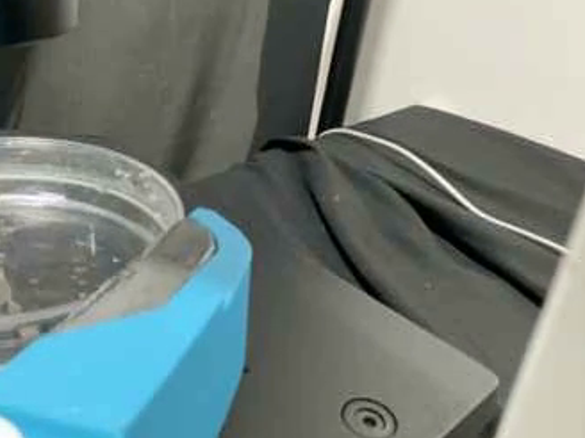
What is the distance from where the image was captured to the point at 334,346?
0.197 meters

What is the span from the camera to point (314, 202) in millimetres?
586

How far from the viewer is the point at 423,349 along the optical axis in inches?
7.86

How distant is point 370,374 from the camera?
0.625 feet

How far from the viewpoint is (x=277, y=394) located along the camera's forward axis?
182mm

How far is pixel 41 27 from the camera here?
137mm

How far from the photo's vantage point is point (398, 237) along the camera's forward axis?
0.560 meters
